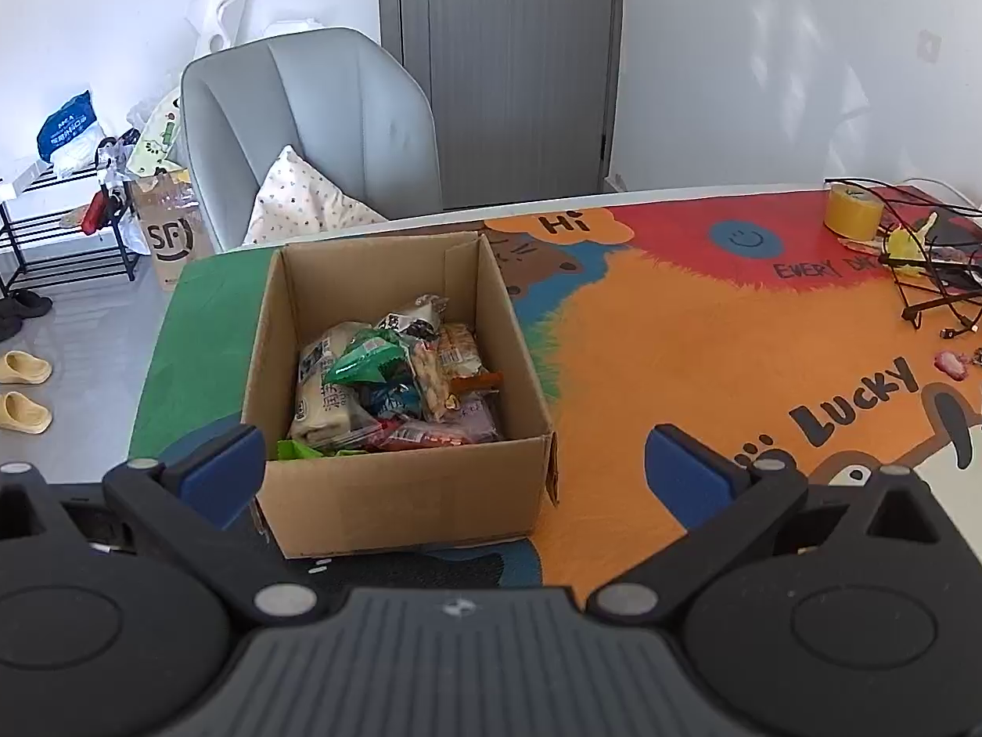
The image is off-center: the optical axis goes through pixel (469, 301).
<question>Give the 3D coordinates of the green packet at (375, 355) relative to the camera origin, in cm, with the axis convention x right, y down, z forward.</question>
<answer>(-4.7, 3.8, 34.1)</answer>
